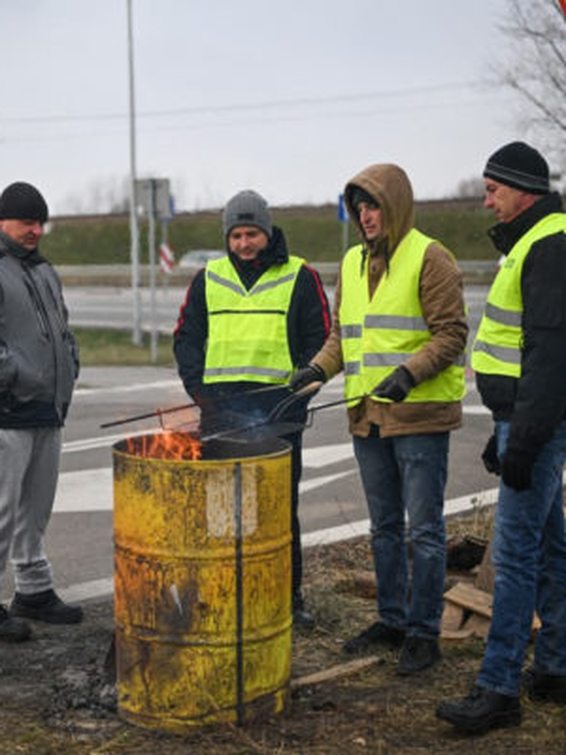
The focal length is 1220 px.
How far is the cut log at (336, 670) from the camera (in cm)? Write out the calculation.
Edges: (291, 687), (381, 658)
Physical size: about 37.8 cm
Size in pixels = sqrt((381 - 291)^2 + (687 - 658)^2) = 95 px
Distance from the camera = focal length * physical size / size in pixels = 1220 * 37.8 / 95 = 485.4 cm
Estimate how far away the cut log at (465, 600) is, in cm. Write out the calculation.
Edges: (445, 592), (492, 613)
Physical size: about 23.1 cm
Size in pixels = sqrt((492 - 445)^2 + (613 - 592)^2) = 51 px
Distance from the camera = focal length * physical size / size in pixels = 1220 * 23.1 / 51 = 552.6 cm
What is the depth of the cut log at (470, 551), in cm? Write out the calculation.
Edges: (447, 550), (487, 550)
Physical size: about 20.5 cm
Size in pixels = 487 - 447 = 40 px
Distance from the camera = focal length * physical size / size in pixels = 1220 * 20.5 / 40 = 625.2 cm
